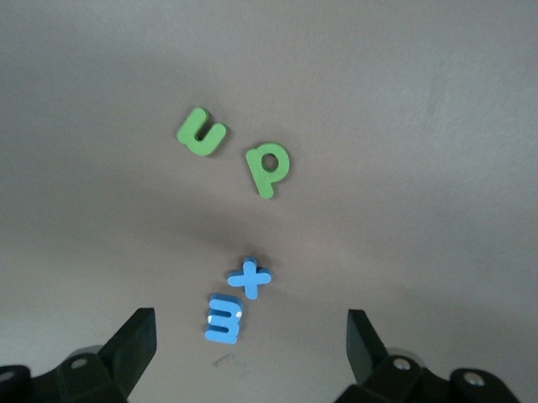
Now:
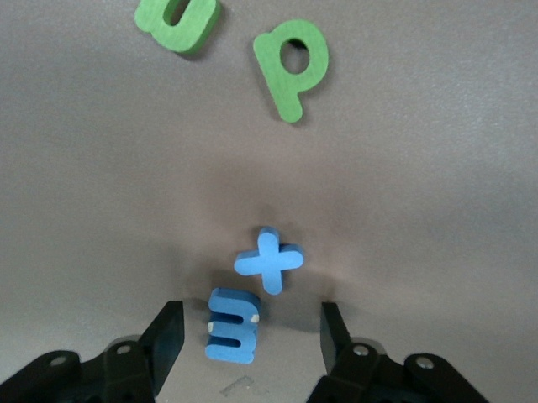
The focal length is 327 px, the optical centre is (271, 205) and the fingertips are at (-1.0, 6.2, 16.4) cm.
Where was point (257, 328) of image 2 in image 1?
[240, 321]
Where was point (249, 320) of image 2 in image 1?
[235, 315]
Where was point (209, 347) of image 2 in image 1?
[208, 332]
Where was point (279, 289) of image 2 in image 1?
[255, 296]
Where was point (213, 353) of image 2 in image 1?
[210, 336]
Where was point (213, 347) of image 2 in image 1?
[210, 332]
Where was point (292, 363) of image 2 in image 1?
[262, 344]
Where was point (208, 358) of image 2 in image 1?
[207, 340]
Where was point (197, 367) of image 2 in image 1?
[198, 346]
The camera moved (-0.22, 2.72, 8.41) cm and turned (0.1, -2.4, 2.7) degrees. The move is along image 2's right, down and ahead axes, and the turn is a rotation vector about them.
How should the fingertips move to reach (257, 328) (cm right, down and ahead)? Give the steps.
In image 1: (240, 321)
Lens distortion: small
Corrected for the turn = (240, 321) rotated by (-0.1, 2.4, -2.7) degrees = (259, 322)
Shift in y = 322 - 328 = -6 px, too small to triangulate
Estimated depth ~ 16.0 cm
Right of the camera = (x - centre x) * depth / focal length = (257 - 271) * 16.0 / 327 = -0.7 cm
Down from the camera = (y - centre y) * depth / focal length = (328 - 205) * 16.0 / 327 = 6.0 cm
From the fingertips = (right, down, depth) - fingertips = (-0.7, 6.0, 16.0) - (-1.0, 6.2, 16.4) = (0.3, -0.2, -0.4) cm
Between the fingers? yes
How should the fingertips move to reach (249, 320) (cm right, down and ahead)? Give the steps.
In image 1: (235, 315)
Lens distortion: small
Corrected for the turn = (235, 315) rotated by (-0.1, 2.4, -2.7) degrees = (254, 317)
Shift in x = 254 - 249 = 5 px, too small to triangulate
Estimated depth ~ 15.0 cm
Right of the camera = (x - centre x) * depth / focal length = (249 - 271) * 15.0 / 327 = -1.0 cm
Down from the camera = (y - centre y) * depth / focal length = (320 - 205) * 15.0 / 327 = 5.3 cm
From the fingertips = (right, down, depth) - fingertips = (-1.0, 5.3, 15.0) - (-1.0, 6.2, 16.4) = (0.0, -0.9, -1.4) cm
Between the fingers? maybe
